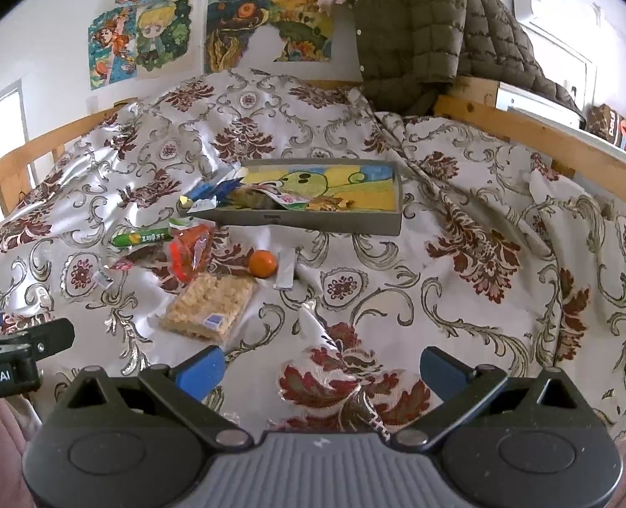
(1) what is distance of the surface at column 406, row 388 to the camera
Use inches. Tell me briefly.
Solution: The surface at column 406, row 388 appears at a camera distance of 8.6 inches.
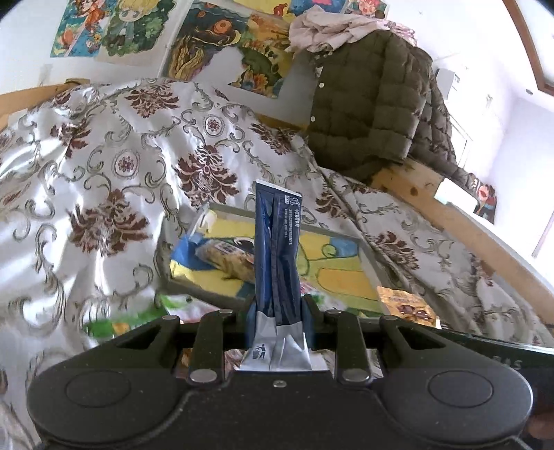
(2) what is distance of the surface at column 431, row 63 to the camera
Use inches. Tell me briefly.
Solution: The surface at column 431, row 63 appears at a camera distance of 28.0 inches.
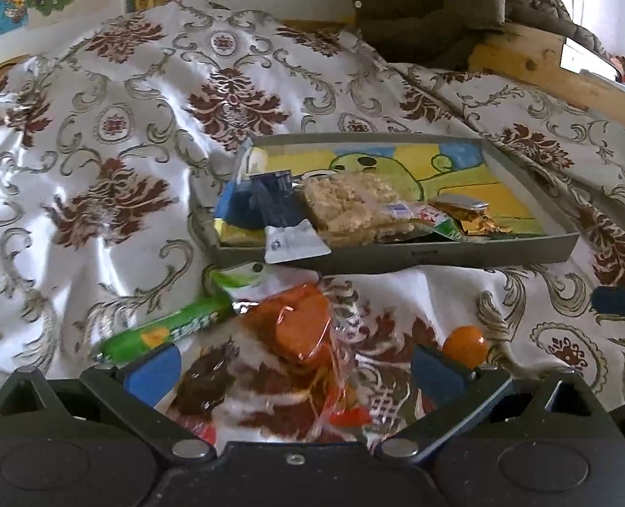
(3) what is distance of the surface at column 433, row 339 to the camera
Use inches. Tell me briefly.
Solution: The surface at column 433, row 339 appears at a camera distance of 9.6 inches.
